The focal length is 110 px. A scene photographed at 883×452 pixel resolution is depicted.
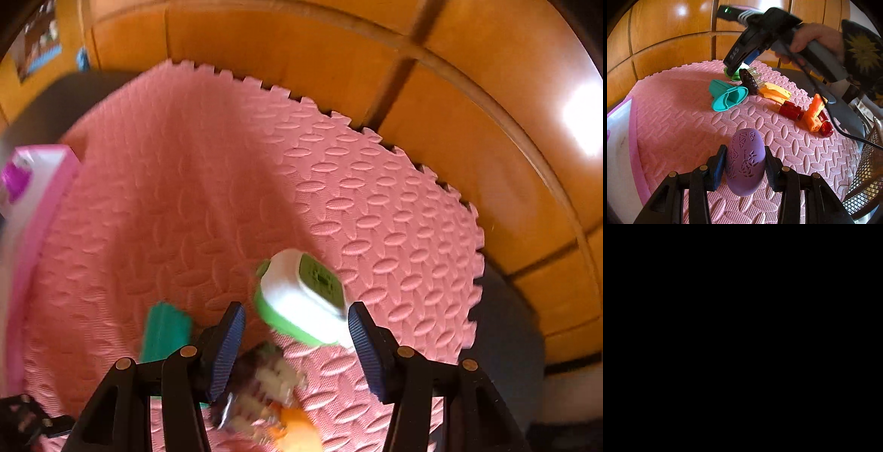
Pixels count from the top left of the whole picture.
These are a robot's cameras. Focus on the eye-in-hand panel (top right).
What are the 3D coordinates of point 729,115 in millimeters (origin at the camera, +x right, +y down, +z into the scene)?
(-26, -7, 176)

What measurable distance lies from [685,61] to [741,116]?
0.39 meters

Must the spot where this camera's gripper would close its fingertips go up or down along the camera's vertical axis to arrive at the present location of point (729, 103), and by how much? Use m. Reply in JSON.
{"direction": "up", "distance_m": 0.064}

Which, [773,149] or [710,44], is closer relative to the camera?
[773,149]

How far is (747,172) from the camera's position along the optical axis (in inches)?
3.24

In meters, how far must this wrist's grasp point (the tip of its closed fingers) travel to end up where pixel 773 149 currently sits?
0.04

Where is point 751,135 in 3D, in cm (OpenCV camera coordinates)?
(0.7, 1.6, 10.7)

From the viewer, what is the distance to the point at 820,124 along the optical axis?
157 mm

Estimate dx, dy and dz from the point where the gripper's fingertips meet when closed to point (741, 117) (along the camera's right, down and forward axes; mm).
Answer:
(-4, -39, 46)

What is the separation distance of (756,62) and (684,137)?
437 mm

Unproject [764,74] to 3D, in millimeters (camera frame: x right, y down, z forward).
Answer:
(68, -150, 327)

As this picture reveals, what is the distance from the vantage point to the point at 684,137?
135 mm

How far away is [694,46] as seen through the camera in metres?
0.32

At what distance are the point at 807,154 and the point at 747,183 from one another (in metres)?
0.11

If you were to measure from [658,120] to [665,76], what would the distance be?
233 mm

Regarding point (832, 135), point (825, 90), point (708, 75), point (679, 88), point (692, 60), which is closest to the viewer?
point (832, 135)

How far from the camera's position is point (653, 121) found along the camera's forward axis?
143 millimetres

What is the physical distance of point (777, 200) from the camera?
0.09 metres

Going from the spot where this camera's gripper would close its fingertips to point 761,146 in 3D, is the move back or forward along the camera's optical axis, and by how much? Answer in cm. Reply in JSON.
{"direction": "back", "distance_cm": 3.0}

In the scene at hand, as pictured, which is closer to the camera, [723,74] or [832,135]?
[832,135]

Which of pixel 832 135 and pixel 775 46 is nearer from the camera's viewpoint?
pixel 775 46

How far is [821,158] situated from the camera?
13.1 centimetres

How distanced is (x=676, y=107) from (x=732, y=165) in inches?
6.33

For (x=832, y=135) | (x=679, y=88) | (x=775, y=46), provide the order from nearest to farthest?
1. (x=775, y=46)
2. (x=832, y=135)
3. (x=679, y=88)

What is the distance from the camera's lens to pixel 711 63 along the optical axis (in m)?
0.37

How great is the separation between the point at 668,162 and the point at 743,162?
0.10m

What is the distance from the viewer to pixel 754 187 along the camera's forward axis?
0.263 feet
